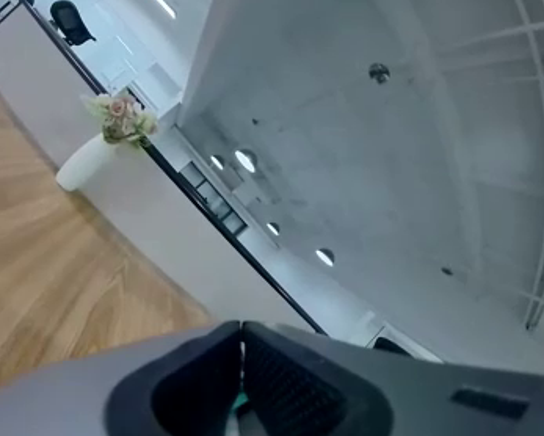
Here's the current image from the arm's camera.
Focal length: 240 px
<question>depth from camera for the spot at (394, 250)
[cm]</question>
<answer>477.1 centimetres.</answer>
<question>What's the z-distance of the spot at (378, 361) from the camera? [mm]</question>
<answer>73 millimetres from the camera.</answer>
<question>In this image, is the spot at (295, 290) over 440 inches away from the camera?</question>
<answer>no</answer>
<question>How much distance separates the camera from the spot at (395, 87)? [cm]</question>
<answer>Depth: 243.9 centimetres.</answer>
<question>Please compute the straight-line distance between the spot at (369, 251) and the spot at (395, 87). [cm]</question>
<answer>About 393.6 centimetres, straight-line.</answer>
